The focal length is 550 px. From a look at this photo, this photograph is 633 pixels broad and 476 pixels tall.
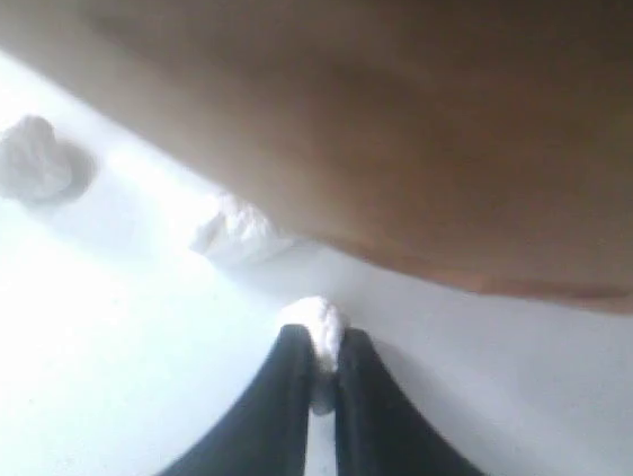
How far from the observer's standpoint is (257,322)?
131 mm

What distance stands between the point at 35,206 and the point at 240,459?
0.099 meters

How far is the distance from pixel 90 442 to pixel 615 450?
0.378ft

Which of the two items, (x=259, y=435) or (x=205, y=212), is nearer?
(x=259, y=435)

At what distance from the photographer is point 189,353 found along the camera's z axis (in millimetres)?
131

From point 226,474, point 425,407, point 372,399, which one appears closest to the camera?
point 226,474

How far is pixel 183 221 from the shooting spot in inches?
5.41

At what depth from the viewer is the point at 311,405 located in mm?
97

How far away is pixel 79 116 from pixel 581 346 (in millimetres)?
134

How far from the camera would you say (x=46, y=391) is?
0.131 meters

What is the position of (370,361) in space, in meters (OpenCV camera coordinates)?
(0.010, 0.022, 0.102)

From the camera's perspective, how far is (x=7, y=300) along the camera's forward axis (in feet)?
0.448

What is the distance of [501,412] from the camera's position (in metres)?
0.124

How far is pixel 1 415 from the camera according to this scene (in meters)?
0.131

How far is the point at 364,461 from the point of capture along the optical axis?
0.072 m

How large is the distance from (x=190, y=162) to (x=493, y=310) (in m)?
0.079

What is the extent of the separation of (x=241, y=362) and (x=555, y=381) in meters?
0.070

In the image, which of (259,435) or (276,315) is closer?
(259,435)

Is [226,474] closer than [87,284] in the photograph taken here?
Yes

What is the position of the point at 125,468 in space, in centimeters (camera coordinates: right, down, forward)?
(-4.2, 5.1, 12.7)

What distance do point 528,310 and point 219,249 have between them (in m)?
0.072

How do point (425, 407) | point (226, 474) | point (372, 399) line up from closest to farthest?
point (226, 474), point (372, 399), point (425, 407)

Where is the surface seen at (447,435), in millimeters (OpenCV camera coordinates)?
(29, 43, 123)
